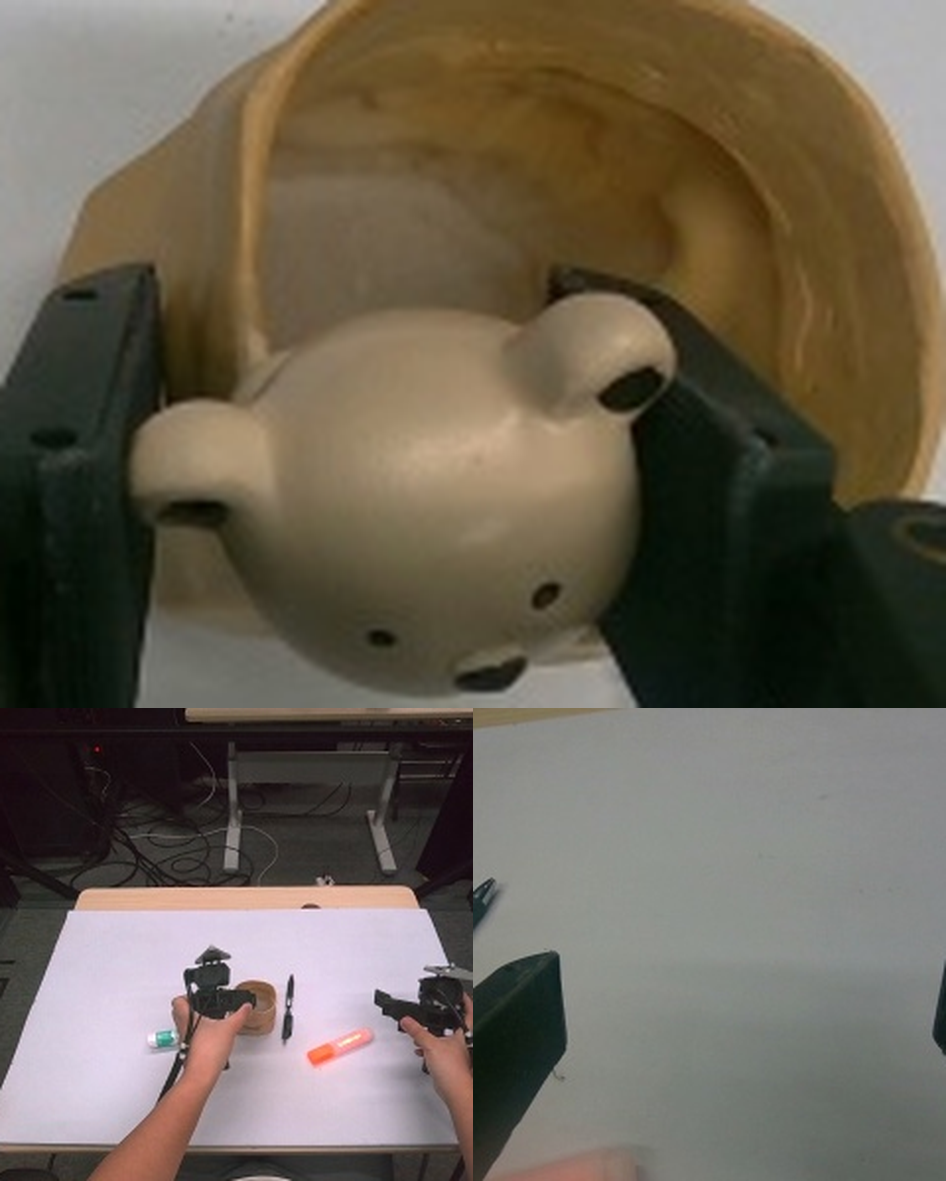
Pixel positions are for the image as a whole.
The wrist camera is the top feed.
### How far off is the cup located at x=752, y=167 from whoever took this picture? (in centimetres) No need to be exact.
About 12 cm.

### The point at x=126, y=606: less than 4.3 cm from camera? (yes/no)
No.

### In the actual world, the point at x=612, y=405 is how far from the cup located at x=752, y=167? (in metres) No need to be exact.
About 0.04 m.

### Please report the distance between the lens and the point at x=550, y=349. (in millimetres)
About 88 mm.

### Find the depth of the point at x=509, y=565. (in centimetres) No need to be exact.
About 9 cm.

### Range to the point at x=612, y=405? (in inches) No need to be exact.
About 4 in.

